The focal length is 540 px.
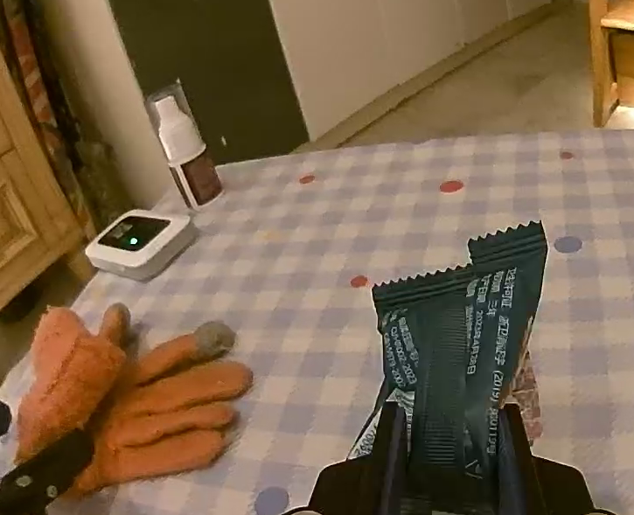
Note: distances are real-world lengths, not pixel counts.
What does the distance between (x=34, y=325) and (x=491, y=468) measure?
1.385 m

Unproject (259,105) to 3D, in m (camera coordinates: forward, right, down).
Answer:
(1.248, -0.148, -0.358)

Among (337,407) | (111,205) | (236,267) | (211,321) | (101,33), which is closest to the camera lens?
(337,407)

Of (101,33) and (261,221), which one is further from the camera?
(101,33)

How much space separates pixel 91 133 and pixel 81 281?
1.286 feet

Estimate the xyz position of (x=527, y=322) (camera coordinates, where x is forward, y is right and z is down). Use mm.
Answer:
(114, 47, 15)

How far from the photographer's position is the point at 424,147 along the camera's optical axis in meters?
0.386

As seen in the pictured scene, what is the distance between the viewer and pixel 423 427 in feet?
0.389

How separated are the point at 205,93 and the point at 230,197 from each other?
2.659ft

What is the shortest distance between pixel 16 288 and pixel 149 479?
41.62 inches

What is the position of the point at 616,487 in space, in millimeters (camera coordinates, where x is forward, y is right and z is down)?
(149, 98, 78)

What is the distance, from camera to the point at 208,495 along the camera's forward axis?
20.4 centimetres

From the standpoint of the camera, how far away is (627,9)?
3.497 feet

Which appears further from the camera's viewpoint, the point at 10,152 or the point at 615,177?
the point at 10,152

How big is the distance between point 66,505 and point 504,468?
0.220 m

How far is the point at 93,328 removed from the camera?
13.21 inches

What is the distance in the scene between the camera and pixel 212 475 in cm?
21.2

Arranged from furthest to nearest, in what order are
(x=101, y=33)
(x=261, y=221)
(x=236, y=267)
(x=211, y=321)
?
1. (x=101, y=33)
2. (x=261, y=221)
3. (x=236, y=267)
4. (x=211, y=321)

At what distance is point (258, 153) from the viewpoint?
1.285 m

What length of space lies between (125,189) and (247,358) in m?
1.271

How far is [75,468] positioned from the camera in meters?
0.199

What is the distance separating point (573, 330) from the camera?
210mm

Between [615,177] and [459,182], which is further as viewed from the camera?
[459,182]
